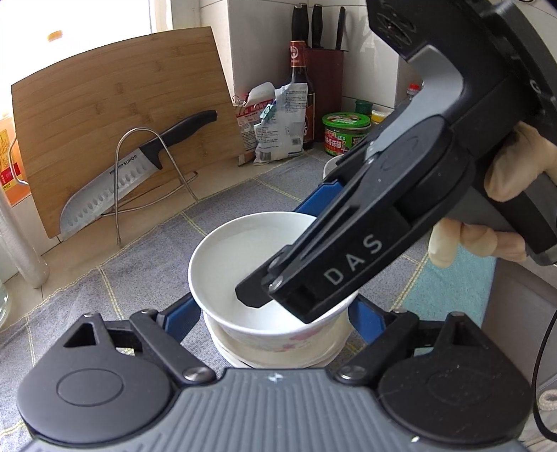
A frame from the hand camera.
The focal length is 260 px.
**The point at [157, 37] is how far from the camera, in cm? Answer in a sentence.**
In camera coordinates, the point at [157, 37] has a depth of 31.4 cm.

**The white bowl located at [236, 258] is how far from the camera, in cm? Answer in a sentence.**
In camera coordinates, the white bowl located at [236, 258] has a depth of 19.0 cm.

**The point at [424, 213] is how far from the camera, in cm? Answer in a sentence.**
In camera coordinates, the point at [424, 213] has a depth of 6.8 cm.

